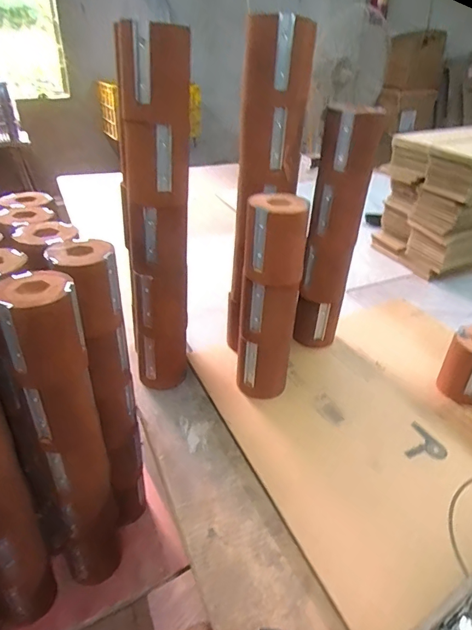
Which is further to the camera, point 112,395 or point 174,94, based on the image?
point 112,395

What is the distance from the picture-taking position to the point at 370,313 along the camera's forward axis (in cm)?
89.2

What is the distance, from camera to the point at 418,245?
39.84 inches

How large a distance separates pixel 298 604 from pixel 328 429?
23.4cm

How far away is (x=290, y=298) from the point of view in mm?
579

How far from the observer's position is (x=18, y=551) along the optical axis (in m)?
0.550

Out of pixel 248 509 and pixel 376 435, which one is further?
pixel 376 435

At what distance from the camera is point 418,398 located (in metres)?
0.684

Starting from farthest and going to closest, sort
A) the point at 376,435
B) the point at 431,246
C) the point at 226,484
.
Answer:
the point at 431,246
the point at 376,435
the point at 226,484

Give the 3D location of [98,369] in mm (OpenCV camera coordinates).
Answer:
(-178, 71, 557)

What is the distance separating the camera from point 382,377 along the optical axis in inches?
28.58

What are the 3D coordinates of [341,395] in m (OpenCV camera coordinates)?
(0.167, 0.127, 0.679)

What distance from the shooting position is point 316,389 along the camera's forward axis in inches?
26.97

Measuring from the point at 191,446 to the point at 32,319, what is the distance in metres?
0.295

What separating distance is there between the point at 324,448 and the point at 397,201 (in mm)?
723

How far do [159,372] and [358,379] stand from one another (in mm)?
328

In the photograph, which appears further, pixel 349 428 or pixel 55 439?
pixel 349 428

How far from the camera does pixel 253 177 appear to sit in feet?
1.937

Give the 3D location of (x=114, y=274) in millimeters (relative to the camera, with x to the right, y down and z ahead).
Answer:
(-147, -49, 518)

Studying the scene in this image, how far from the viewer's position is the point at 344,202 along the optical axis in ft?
2.082

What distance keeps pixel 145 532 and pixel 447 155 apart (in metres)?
0.919

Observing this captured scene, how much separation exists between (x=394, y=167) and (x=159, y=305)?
73.2 centimetres

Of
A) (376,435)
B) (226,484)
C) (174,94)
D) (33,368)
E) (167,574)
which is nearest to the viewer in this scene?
(33,368)
